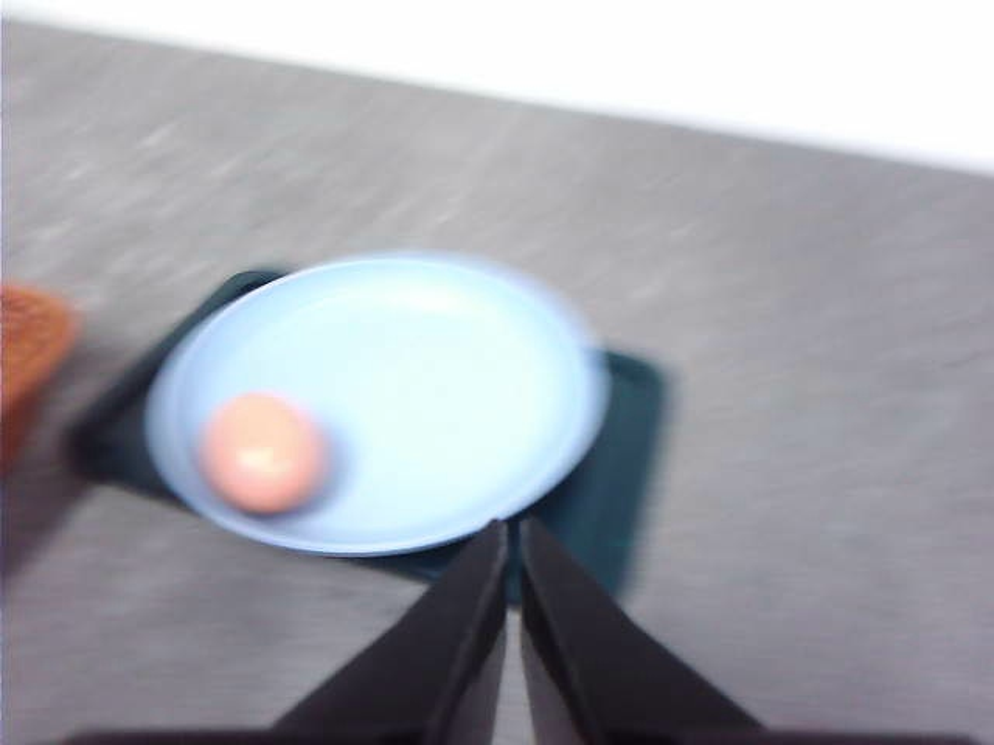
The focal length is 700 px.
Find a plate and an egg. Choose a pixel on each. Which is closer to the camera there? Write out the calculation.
Plate: at (451, 381), depth ≈ 36.2 cm
Egg: at (264, 450), depth ≈ 28.0 cm
Depths: 28.0 < 36.2
Answer: egg
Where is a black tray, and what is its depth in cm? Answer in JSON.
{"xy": [592, 511], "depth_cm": 31.5}
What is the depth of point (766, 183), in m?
0.569
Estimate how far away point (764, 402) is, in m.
0.380
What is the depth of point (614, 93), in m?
0.642
